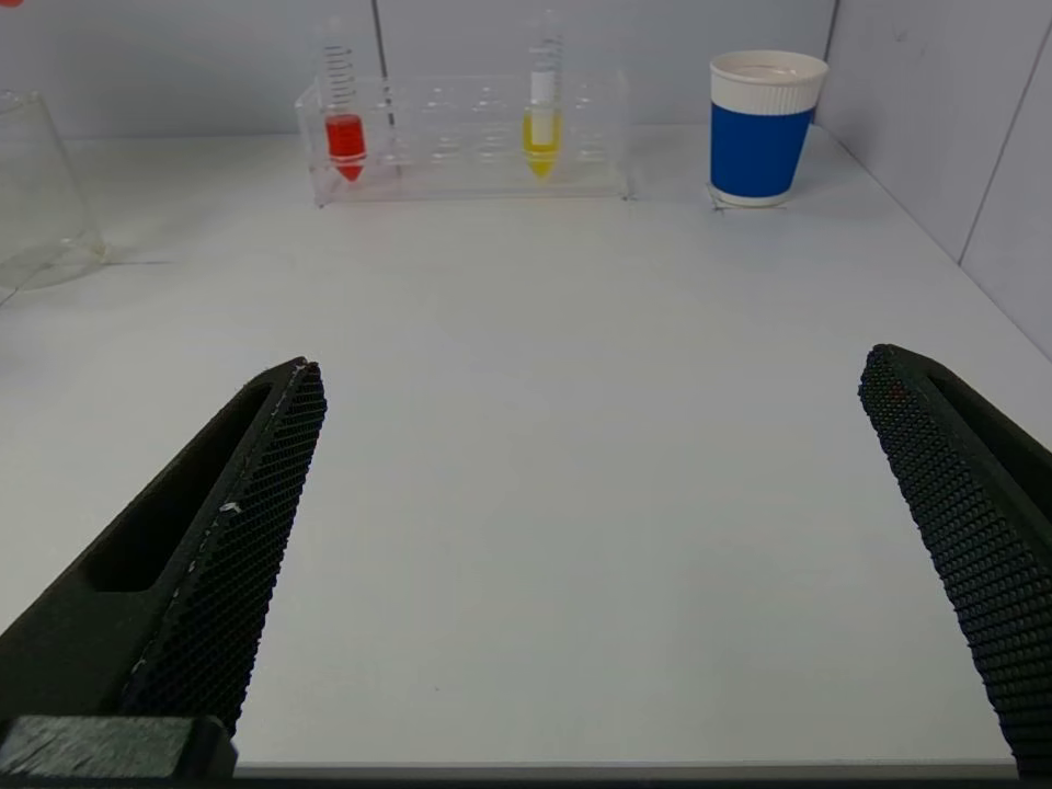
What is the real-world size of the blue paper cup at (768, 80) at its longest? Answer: 10.9 cm
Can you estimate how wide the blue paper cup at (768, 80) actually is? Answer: 6.3 cm
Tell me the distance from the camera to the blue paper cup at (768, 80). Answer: 45.3 cm
